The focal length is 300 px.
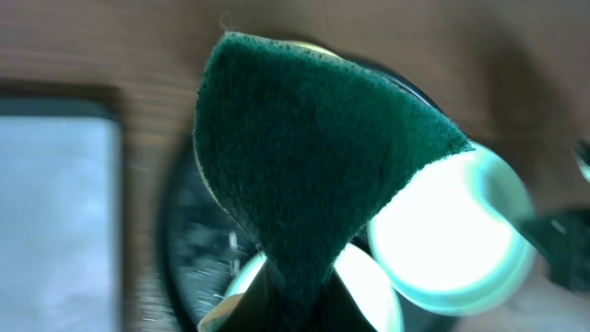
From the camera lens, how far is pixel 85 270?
266 mm

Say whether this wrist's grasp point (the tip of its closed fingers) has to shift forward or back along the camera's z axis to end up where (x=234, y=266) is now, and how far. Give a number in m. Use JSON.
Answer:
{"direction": "forward", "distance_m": 0.204}

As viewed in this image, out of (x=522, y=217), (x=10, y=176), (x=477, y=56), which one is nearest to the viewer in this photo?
(x=10, y=176)

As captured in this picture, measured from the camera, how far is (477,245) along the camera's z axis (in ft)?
1.13

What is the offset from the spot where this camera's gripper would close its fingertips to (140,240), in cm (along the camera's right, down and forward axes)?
(-14.7, 3.6, 18.5)

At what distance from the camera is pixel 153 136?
0.29 metres

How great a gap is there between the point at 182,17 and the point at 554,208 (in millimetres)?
526

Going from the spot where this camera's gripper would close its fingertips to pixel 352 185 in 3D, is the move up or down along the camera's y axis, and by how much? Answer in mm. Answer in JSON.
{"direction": "up", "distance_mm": 29}

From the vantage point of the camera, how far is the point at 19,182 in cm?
25.7

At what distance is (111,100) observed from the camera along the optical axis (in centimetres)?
27.9

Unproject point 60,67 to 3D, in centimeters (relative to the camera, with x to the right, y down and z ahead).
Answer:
(-21.5, -9.0, 26.9)

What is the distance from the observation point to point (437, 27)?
1.218 feet

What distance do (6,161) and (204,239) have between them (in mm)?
180

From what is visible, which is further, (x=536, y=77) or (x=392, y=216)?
(x=536, y=77)

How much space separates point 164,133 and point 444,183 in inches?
12.25

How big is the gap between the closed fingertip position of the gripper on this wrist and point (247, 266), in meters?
0.22

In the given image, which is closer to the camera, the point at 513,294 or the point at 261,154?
the point at 261,154

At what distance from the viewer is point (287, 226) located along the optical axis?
7.1cm

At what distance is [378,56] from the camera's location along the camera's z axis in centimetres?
34.9

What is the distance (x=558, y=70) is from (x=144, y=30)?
0.53m

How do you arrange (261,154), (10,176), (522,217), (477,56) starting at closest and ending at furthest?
(261,154), (10,176), (522,217), (477,56)

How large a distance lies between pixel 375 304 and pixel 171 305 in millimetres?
209

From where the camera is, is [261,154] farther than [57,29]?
No

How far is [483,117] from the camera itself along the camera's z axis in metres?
0.38

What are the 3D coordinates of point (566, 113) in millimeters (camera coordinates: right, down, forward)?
(382, -74, 420)

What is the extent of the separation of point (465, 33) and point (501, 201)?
216mm

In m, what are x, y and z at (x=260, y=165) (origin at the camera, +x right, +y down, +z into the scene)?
(-0.009, 0.000, 0.071)
